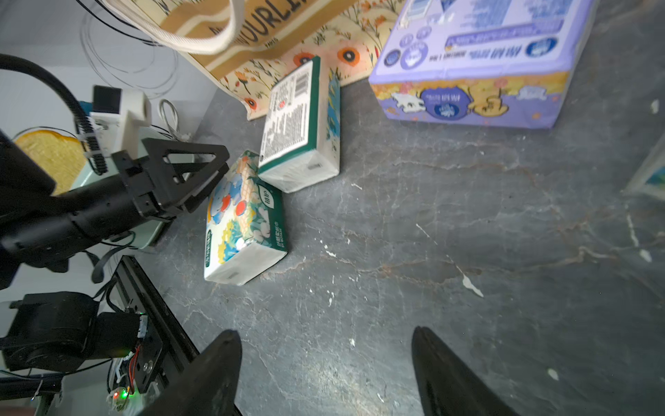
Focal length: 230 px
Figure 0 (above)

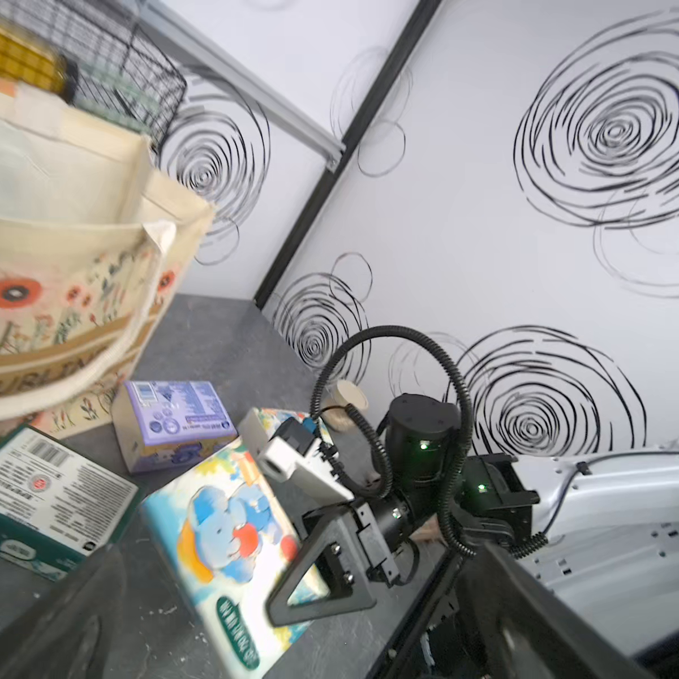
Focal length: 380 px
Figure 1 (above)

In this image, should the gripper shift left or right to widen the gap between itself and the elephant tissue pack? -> Right.
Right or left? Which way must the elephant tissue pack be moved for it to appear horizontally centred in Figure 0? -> Left.
